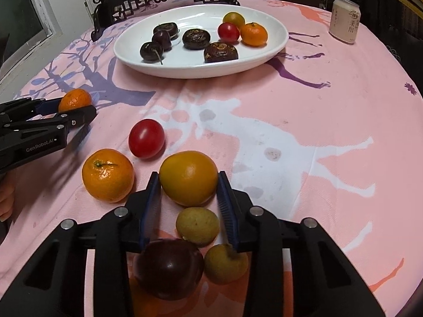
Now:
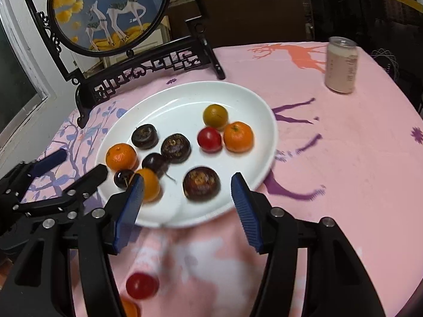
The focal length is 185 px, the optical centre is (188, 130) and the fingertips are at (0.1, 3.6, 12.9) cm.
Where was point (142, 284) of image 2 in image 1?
[149, 134]
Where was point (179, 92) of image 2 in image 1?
[199, 9]
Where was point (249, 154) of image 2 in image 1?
[262, 48]
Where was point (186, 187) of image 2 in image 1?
[208, 52]
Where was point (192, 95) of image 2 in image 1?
[211, 13]
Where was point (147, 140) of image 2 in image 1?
[170, 31]
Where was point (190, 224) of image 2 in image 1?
[208, 73]
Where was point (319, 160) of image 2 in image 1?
[323, 66]
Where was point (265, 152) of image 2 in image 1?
[276, 45]
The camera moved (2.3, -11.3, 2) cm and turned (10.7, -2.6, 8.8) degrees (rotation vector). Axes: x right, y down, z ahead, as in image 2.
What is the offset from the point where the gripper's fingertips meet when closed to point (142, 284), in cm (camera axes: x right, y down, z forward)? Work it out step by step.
Same point in image 1: (149, 134)
Lens distortion: too large to triangulate
Depth by eye: about 12.1 cm
Right of the camera: about -4.3 cm
Down from the camera: about 14.1 cm
Offset = (right, down, depth) - fingertips = (-4.3, 14.1, 12.1) - (0.1, 3.6, 12.9) = (-4.4, 10.5, -0.8) cm
Between the fingers? no
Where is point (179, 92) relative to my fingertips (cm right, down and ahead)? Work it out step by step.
Same point in image 1: (199, 9)
Lens distortion: too large to triangulate
Depth by eye: about 33.2 cm
Right of the camera: about -1.8 cm
Down from the camera: about -7.0 cm
Offset = (right, down, depth) - fingertips = (-1.8, -7.0, 33.2) - (0.1, 3.6, 12.9) = (-1.9, -10.6, 20.3) cm
Between the fingers? no
